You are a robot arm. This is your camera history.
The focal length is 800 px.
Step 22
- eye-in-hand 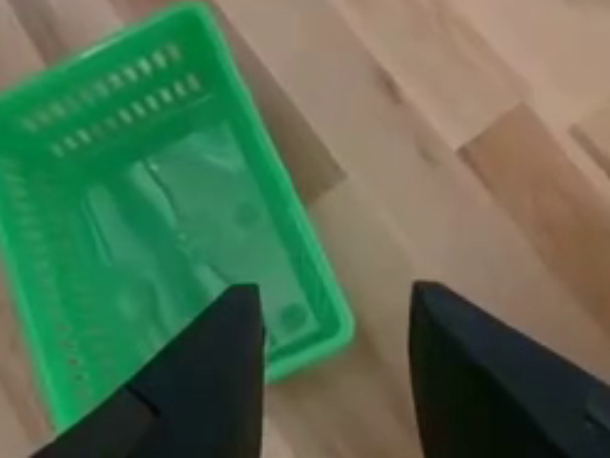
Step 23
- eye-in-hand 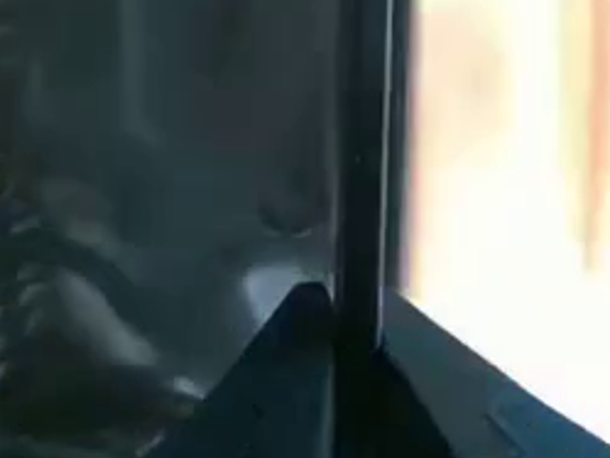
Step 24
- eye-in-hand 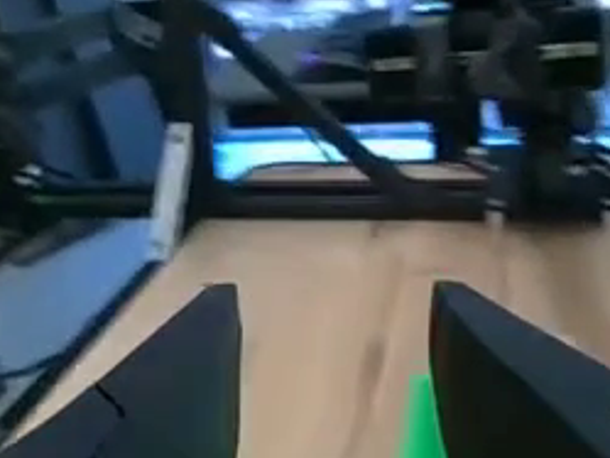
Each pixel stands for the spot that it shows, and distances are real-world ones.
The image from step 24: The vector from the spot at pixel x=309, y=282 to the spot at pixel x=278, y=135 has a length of 40.9 cm.
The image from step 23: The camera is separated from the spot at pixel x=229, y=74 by 18.5 cm.
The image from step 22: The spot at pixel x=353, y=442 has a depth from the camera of 33.4 cm.
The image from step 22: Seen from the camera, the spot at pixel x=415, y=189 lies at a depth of 35.4 cm.
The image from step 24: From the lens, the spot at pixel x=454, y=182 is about 84.9 cm away.
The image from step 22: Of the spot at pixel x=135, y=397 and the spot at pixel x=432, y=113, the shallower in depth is the spot at pixel x=135, y=397.
